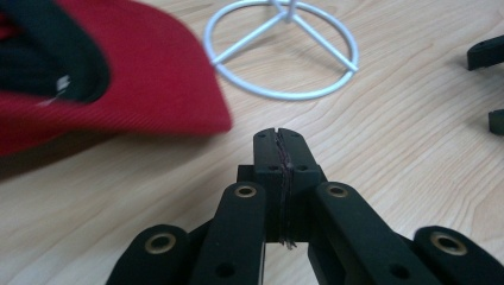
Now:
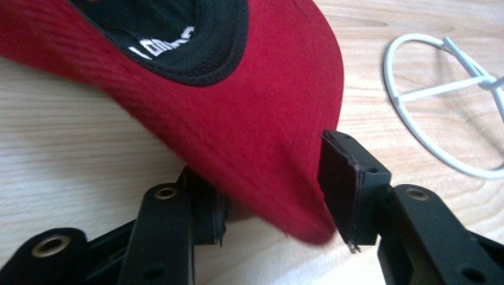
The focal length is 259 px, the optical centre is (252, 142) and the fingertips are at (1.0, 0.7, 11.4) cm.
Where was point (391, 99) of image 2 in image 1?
[212, 65]
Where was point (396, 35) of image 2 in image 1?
[220, 10]
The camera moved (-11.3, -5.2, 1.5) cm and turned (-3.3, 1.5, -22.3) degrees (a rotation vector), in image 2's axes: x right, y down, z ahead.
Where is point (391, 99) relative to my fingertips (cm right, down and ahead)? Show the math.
Match in image 1: (212, 65)
Lens distortion: small
Without the rotation = (212, 65) rotated by (3.3, -1.5, 22.3) degrees = (240, 38)
Disparity in x = 240 − 391 = -151 px
Pixels from centre = 240 − 252 = -12 px
Depth = (focal length × move right − pixels from centre × move ahead) ÷ disparity = (259 × (-11.3) − (-12) × 1.5) ÷ (-151) = (-2926.7 − (-18)) ÷ (-151) = -2908.7 ÷ (-151) = 19.3 cm
Right of the camera ≈ 10.5 cm
Down from the camera ≈ -3.3 cm
From the fingertips = (right, down, depth) − fingertips = (10.5, -3.3, 19.3) − (1.0, 0.7, 11.4) = (9.5, -4.0, 7.9) cm
Would the fingertips close on that exact spot? no
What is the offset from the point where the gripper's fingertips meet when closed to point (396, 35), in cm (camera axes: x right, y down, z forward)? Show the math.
Match in image 1: (220, 10)
Lens distortion: small
Without the rotation = (220, 10) rotated by (3.3, -1.5, 22.3) degrees = (269, -13)
Disparity in x = 269 − 396 = -127 px
Pixels from centre = 269 − 252 = 17 px
Depth = (focal length × move right − pixels from centre × move ahead) ÷ disparity = (259 × (-11.3) − 17 × 1.5) ÷ (-127) = (-2926.7 − 25.5) ÷ (-127) = -2952.2 ÷ (-127) = 23.2 cm
Right of the camera ≈ 13.0 cm
Down from the camera ≈ -9.8 cm
From the fingertips = (right, down, depth) − fingertips = (13.0, -9.8, 23.2) − (1.0, 0.7, 11.4) = (12.0, -10.5, 11.8) cm
Would the fingertips close on that exact spot? no
